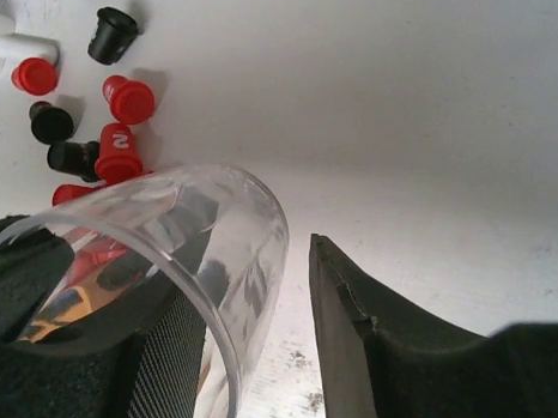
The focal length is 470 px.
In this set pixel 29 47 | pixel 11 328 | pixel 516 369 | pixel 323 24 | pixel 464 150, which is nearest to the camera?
pixel 516 369

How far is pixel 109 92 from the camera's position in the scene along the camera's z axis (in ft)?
1.22

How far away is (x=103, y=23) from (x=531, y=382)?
42.0 cm

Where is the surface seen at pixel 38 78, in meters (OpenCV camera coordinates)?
(-0.232, -0.126, 0.440)

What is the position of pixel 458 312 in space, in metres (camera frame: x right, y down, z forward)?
(0.094, 0.054, 0.253)

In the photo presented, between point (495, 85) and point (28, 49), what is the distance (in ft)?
1.45

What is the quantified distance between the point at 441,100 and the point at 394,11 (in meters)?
0.07

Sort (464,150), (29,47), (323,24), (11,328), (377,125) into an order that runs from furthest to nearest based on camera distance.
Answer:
(29,47), (323,24), (377,125), (464,150), (11,328)

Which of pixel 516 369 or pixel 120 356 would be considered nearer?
pixel 516 369

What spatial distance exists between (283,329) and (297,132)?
129 millimetres

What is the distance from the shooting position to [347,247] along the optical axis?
0.29m

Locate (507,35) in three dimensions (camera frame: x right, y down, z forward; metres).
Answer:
(0.125, -0.096, 0.258)

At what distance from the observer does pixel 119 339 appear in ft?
0.24

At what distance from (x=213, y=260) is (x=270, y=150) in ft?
0.68

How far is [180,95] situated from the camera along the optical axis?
37.2 cm

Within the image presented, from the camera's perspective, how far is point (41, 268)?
0.393ft

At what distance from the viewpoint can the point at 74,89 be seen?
440 mm

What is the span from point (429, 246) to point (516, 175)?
0.06 metres

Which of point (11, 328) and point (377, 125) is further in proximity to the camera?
point (377, 125)

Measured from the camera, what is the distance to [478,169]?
25.7cm

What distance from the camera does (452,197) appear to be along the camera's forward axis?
26.2 cm

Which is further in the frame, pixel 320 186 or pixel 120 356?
pixel 320 186

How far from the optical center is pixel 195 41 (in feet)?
1.22
